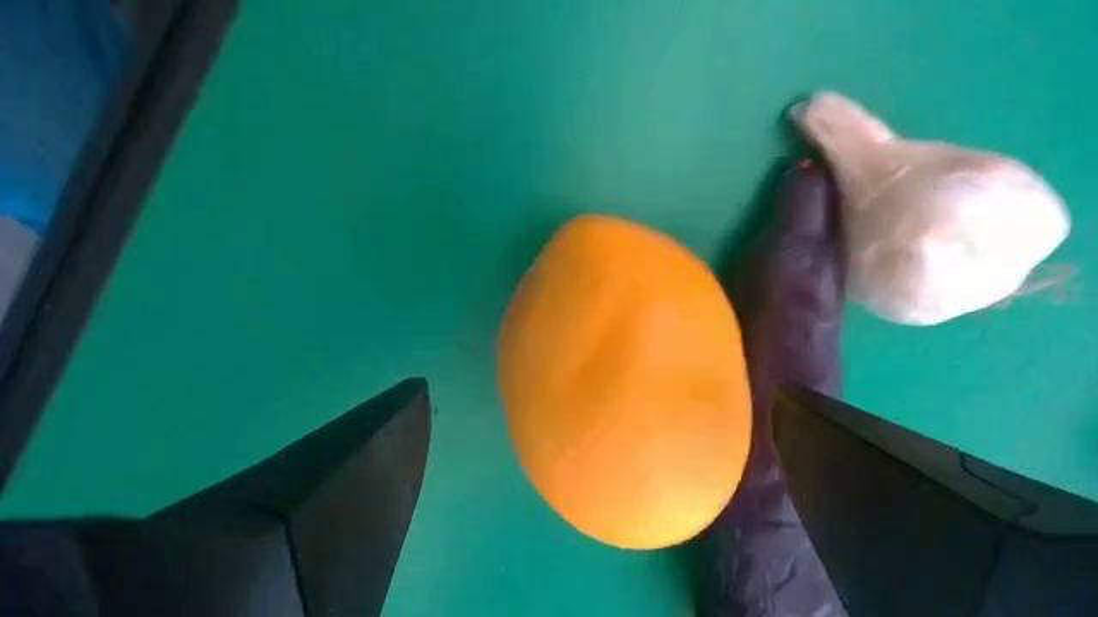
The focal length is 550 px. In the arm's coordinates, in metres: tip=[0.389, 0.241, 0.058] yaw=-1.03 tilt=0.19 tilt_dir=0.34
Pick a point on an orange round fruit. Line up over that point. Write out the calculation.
Orange round fruit: pixel (627, 377)
Spot straight below the gripper: (605, 404)
Offset right in the image ≈ 0.004 m
Offset up in the image ≈ 0.006 m
Image right, in the arm's axes = (cos(yaw), sin(yaw)) = (cos(-1.03), sin(-1.03)) = (0.515, -0.857)
Image up, in the arm's axes = (-sin(yaw), cos(yaw)) = (0.857, 0.515)
Move = offset right × image right + offset up × image up = 0.004 × (0.515, -0.857) + 0.006 × (0.857, 0.515) = (0.007, 0.000) m
New position = tip + move = (0.389, 0.241) + (0.007, 0.000) = (0.396, 0.241) m
Length of the move = √(0.007² + 0.000²) = 0.007 m
Lined up before moving (within 0.02 m)? 0.007 < 0.02, so yes
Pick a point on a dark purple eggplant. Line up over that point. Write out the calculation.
Dark purple eggplant: pixel (790, 343)
Spot straight below the gripper: (605, 404)
Offset right in the image ≈ 0.052 m
Offset up in the image ≈ 0.005 m
Image right, in the arm's axes = (cos(yaw), sin(yaw)) = (cos(-1.03), sin(-1.03)) = (0.515, -0.857)
Image up, in the arm's axes = (-sin(yaw), cos(yaw)) = (0.857, 0.515)
Move = offset right × image right + offset up × image up = 0.052 × (0.515, -0.857) + 0.005 × (0.857, 0.515) = (0.031, -0.042) m
New position = tip + move = (0.389, 0.241) + (0.031, -0.042) = (0.420, 0.199) m
Length of the move = √(0.031² + (-0.042)²) = 0.052 m
Lined up before moving (within 0.02 m)? 0.052 ≥ 0.02, so no
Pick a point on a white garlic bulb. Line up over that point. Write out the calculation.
White garlic bulb: pixel (935, 206)
Spot straight below the gripper: (605, 404)
Offset right in the image ≈ 0.075 m
Offset up in the image ≈ 0.039 m
Image right, in the arm's axes = (cos(yaw), sin(yaw)) = (cos(-1.03), sin(-1.03)) = (0.515, -0.857)
Image up, in the arm's axes = (-sin(yaw), cos(yaw)) = (0.857, 0.515)
Move = offset right × image right + offset up × image up = 0.075 × (0.515, -0.857) + 0.039 × (0.857, 0.515) = (0.072, -0.044) m
New position = tip + move = (0.389, 0.241) + (0.072, -0.044) = (0.461, 0.197) m
Length of the move = √(0.072² + (-0.044)²) = 0.084 m
Lined up before moving (within 0.02 m)? 0.084 ≥ 0.02, so no
